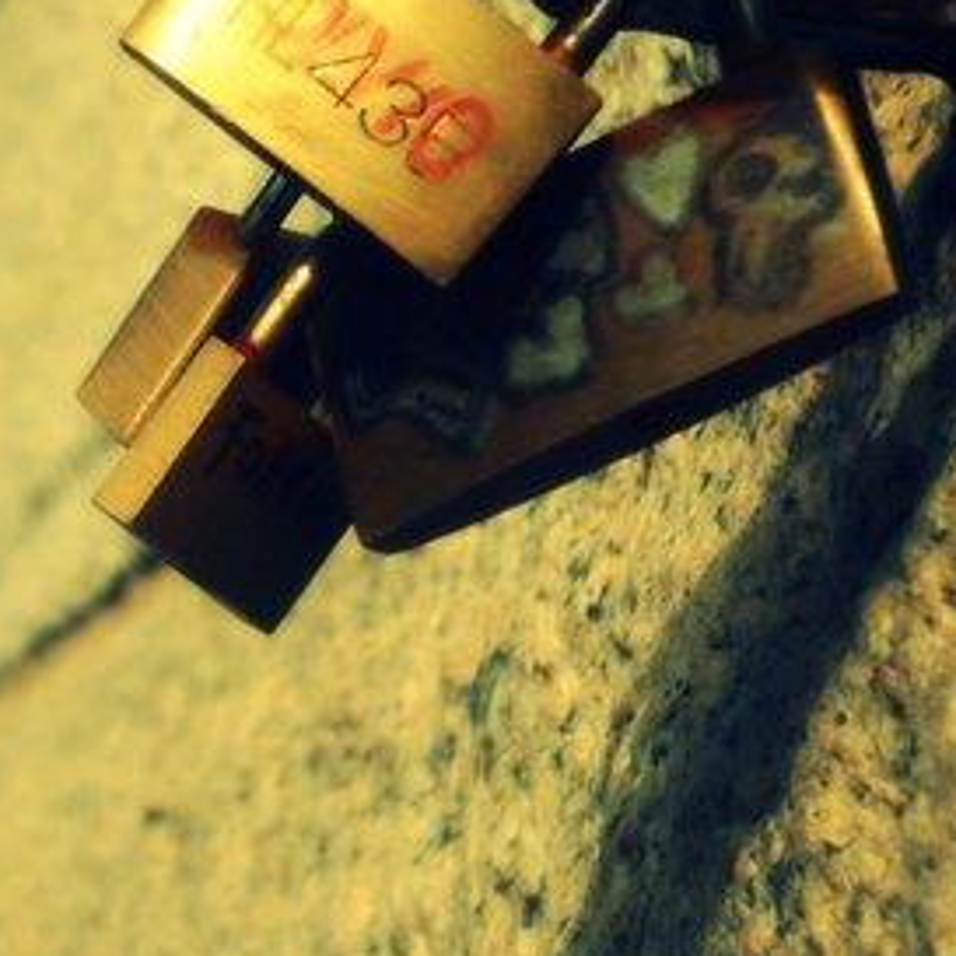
Looking through the camera, the padlock at pixel [618, 292] is about 33.5 cm away.
